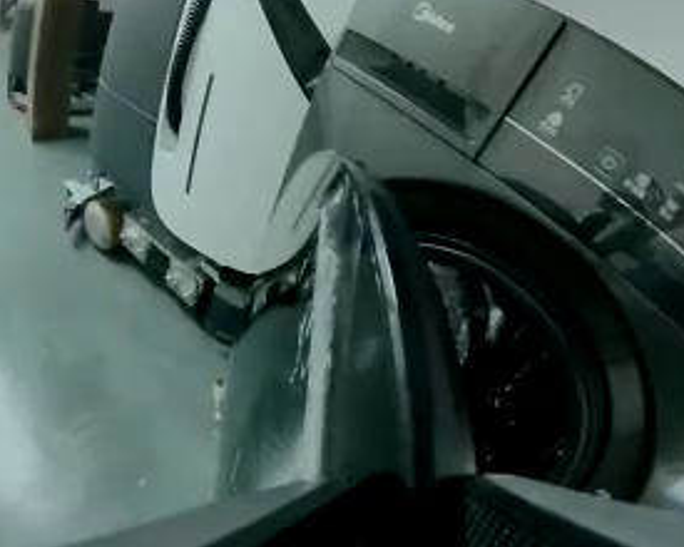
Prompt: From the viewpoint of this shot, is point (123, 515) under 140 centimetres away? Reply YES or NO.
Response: YES

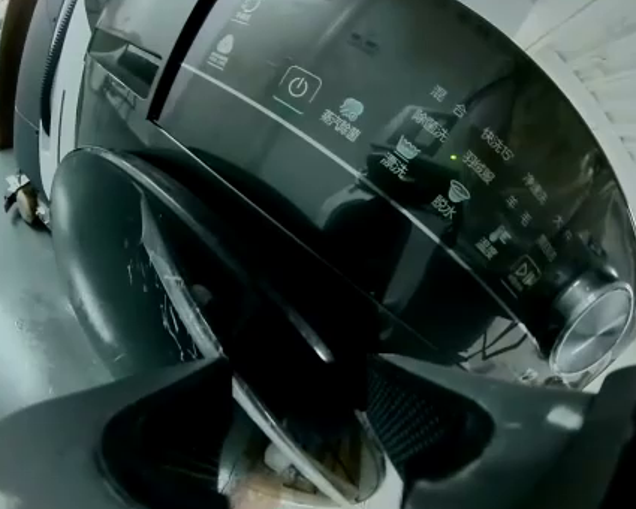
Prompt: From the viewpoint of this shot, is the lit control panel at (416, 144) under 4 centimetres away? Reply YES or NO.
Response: NO

